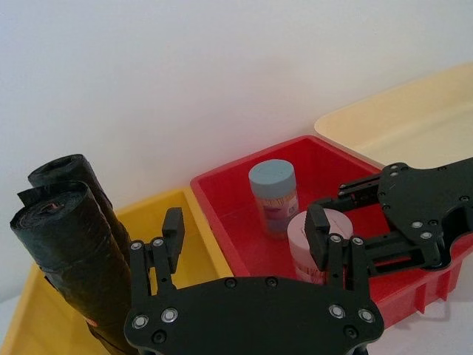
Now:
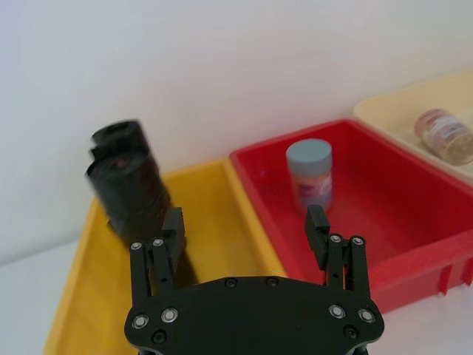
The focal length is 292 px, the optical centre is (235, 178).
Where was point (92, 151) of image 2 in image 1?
[19, 195]
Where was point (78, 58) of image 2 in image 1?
[12, 90]
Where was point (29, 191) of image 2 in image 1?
out of view
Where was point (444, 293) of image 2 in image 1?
[422, 311]
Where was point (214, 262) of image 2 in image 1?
hidden
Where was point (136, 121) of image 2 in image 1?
[80, 155]
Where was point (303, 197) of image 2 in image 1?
[270, 220]
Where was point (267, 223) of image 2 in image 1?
[231, 255]
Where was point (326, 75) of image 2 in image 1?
[283, 94]
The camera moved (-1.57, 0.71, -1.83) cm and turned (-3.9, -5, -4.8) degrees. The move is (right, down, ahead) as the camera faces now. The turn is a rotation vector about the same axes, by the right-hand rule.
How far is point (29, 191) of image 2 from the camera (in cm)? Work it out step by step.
In image 1: out of view, so can't triangulate
Depth by eye ≈ 36.8 cm
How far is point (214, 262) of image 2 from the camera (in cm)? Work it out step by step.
In image 1: hidden, so can't triangulate
Depth by eye ≈ 33.7 cm
